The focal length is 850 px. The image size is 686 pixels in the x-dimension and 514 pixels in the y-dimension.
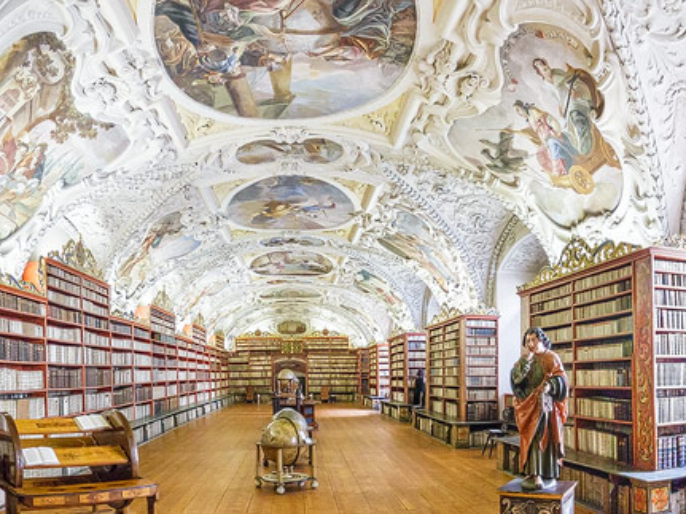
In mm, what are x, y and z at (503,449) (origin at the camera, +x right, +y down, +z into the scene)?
(2280, 2750, 12287)

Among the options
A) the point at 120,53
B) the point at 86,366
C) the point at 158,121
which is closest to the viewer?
the point at 120,53

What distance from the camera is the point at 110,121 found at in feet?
32.9

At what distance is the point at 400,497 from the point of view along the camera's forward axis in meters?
9.82

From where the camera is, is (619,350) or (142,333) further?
(142,333)

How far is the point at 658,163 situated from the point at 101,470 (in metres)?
6.02

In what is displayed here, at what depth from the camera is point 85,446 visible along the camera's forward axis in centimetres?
640

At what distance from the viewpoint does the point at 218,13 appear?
7988 millimetres

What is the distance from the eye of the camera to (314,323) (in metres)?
40.9

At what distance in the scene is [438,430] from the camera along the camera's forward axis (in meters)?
17.4

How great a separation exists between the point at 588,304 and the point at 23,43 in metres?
6.99

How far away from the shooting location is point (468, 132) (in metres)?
10.7

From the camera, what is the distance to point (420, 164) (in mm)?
12275

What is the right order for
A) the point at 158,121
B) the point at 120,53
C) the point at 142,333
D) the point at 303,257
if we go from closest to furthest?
the point at 120,53 → the point at 158,121 → the point at 142,333 → the point at 303,257

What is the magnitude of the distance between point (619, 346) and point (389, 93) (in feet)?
12.8

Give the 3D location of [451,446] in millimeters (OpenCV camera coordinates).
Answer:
(1982, 3502, 15846)

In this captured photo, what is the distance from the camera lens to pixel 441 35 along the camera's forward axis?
8.41m

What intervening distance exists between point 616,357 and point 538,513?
10.3ft

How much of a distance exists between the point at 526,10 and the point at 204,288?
62.7 ft

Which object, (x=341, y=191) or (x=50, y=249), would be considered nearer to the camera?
(x=50, y=249)

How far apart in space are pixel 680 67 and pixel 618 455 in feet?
13.8

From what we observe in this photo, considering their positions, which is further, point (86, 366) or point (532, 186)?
point (86, 366)

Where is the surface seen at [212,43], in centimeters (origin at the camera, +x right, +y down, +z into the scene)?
(-135, -219, 864)
